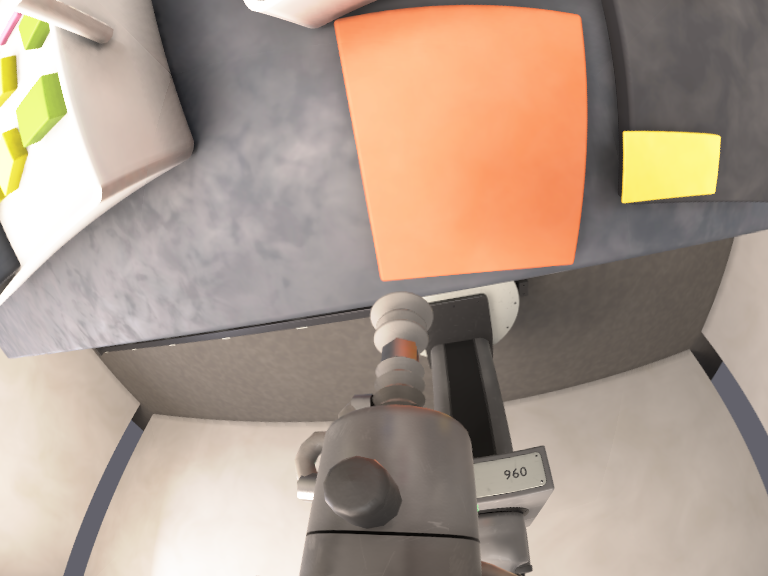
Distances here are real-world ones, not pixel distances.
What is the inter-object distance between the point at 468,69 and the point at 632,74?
0.113 meters

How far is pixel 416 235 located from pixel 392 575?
0.189 metres

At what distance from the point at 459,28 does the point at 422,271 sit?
0.162 meters

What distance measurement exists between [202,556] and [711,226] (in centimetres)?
234.3

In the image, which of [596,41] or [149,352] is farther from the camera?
[149,352]

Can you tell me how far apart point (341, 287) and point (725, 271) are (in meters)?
2.158

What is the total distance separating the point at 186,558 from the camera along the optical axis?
3.644 ft

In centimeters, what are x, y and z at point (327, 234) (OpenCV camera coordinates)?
(-4.2, -4.0, 22.9)

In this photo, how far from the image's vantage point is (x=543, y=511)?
107.6 centimetres

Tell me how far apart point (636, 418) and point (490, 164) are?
6.218 feet

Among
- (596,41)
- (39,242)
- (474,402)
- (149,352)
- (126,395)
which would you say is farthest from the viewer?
(126,395)

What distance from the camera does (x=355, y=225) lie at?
22.4 cm

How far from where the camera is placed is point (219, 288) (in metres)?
0.265

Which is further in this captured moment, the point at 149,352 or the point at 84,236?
the point at 149,352

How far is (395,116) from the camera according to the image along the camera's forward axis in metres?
0.163

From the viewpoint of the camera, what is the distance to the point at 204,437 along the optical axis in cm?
192.4

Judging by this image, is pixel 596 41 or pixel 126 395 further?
pixel 126 395

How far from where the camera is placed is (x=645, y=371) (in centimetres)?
144.1

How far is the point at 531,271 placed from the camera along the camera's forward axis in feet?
0.774

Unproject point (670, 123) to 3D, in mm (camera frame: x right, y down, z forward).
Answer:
(197, -113, 130)

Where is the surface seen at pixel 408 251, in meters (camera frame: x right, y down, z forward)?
(0.017, -0.025, 0.213)

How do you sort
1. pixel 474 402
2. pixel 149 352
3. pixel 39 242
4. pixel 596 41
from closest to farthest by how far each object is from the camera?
pixel 596 41 < pixel 39 242 < pixel 474 402 < pixel 149 352

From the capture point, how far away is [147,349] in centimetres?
164.9
